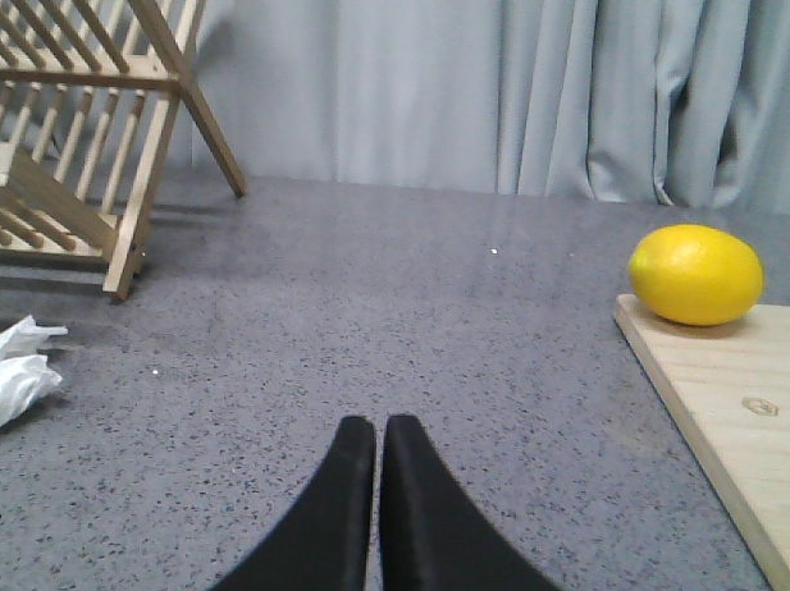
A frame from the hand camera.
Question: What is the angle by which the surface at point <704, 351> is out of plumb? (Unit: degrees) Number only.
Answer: 90

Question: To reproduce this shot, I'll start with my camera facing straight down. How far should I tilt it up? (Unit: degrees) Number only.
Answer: 65

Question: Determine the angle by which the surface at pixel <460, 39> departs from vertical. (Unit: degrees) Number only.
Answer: 2

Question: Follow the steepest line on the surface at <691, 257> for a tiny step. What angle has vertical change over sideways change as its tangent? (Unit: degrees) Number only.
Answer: 40

